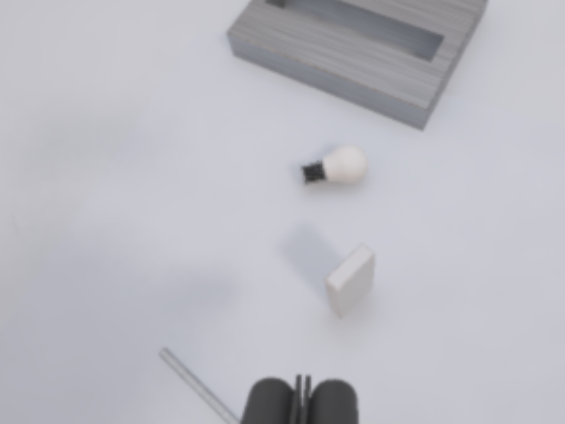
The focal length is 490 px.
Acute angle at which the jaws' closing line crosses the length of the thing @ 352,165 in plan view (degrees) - 16°
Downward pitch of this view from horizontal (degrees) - 65°
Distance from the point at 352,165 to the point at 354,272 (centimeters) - 7 centimetres
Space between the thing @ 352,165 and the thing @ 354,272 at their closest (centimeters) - 5 centimetres
